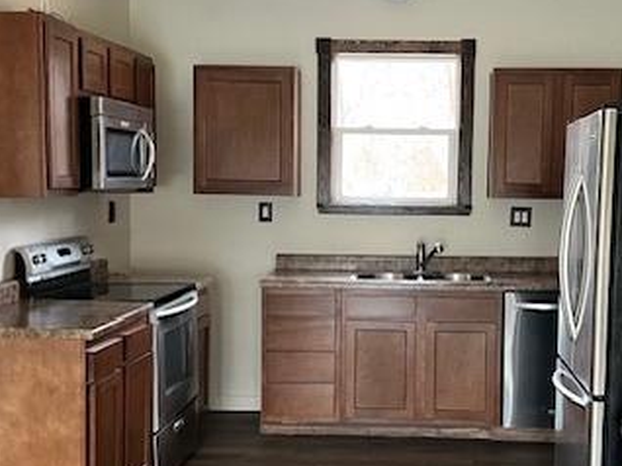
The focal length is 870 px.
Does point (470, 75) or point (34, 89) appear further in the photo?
point (470, 75)

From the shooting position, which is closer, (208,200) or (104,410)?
(104,410)

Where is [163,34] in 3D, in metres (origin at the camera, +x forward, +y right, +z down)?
(5.41, -0.89, -1.21)

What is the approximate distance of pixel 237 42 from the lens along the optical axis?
17.6 ft

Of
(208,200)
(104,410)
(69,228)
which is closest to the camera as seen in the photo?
(104,410)

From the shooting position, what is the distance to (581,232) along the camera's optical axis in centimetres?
324

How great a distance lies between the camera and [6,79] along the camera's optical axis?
3595 mm

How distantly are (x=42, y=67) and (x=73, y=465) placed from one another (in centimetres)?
155

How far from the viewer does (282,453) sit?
4.66 m

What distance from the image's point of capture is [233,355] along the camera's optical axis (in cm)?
549

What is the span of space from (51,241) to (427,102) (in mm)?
2335

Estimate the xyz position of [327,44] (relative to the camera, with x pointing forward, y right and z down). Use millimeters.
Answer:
(5277, 106, -1139)

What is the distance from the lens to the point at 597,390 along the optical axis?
120 inches

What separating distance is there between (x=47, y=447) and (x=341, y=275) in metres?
2.31

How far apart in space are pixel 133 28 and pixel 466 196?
2.27 meters

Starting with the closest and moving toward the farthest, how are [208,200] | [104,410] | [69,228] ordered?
[104,410]
[69,228]
[208,200]

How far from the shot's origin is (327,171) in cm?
533

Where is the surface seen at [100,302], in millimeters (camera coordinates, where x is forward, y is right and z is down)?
(3895, -909, 303)

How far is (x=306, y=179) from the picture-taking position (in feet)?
17.6

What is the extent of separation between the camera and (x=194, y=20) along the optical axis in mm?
5385

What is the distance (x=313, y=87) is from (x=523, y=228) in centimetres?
154

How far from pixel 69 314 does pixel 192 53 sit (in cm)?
229
